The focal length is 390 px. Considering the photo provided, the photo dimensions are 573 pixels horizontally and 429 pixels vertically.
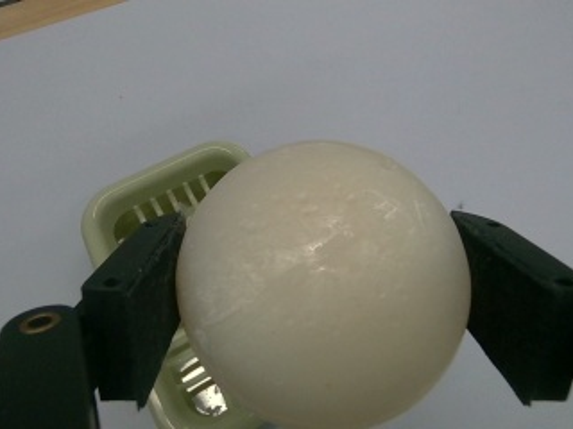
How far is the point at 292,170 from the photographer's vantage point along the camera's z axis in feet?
0.274

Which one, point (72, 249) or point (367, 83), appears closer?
point (72, 249)

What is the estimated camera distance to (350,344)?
7.1cm

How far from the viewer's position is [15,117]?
0.235m

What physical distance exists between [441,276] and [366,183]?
2.4 cm

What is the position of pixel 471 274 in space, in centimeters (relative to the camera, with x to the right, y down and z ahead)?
(4.2, 1.4, 8.8)

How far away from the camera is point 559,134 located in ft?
0.786

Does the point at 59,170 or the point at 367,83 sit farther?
the point at 367,83

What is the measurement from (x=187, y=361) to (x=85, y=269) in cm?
7.9

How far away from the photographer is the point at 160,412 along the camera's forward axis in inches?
5.43

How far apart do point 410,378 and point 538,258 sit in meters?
0.034

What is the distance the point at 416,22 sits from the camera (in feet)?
0.923

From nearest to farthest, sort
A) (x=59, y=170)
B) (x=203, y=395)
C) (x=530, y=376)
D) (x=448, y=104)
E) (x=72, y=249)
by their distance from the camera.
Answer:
1. (x=530, y=376)
2. (x=203, y=395)
3. (x=72, y=249)
4. (x=59, y=170)
5. (x=448, y=104)

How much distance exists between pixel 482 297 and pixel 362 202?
35 mm

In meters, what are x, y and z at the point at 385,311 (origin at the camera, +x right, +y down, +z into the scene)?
(0.018, 0.018, 0.072)

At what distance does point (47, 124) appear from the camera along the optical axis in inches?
9.20

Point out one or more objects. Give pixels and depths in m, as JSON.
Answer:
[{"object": "light grey table mat", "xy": [434, 81], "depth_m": 0.256}]

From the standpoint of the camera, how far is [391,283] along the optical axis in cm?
7.4
